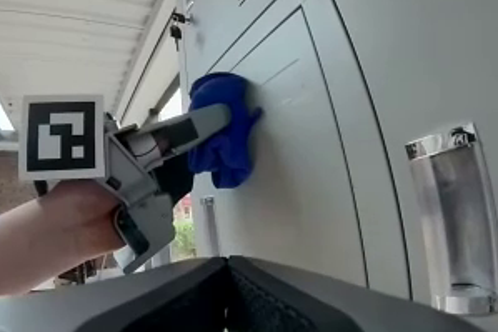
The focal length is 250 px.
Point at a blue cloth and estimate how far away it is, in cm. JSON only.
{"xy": [222, 154], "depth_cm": 25.0}
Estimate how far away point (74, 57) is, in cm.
239.3
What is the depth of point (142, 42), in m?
2.286
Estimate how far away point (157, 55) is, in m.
2.235
